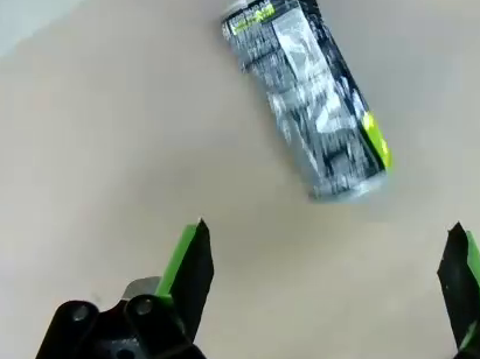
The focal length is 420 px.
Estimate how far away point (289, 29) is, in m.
0.196
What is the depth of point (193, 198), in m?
0.250
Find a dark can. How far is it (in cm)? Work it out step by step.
Location: (275, 29)
Edge pixels: (272, 109), (349, 72)
Apparent size = sqrt((349 - 272)**2 + (109 - 72)**2) = 85 px
Real size ~ 4.2 cm
Distance = focal length * real size / apparent size = 420 * 4.2 / 85 = 20.8 cm
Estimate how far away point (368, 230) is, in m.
0.260
